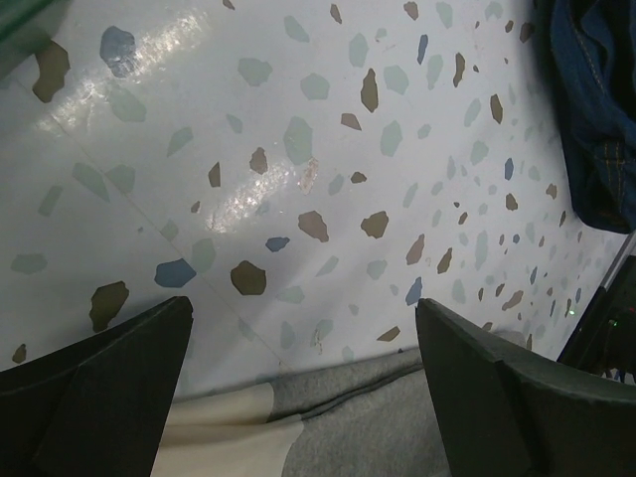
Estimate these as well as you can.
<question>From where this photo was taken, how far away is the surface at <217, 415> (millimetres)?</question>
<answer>The surface at <217, 415> sits about 171 mm away.</answer>
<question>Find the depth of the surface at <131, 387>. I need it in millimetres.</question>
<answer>Roughly 100 mm.</answer>
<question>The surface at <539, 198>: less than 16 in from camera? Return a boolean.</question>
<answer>true</answer>
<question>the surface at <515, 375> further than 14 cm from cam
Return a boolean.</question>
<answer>false</answer>
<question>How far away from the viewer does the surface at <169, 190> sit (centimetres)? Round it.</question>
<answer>Roughly 15 cm.</answer>
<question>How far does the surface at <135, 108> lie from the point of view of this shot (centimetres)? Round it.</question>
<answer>14 cm.</answer>
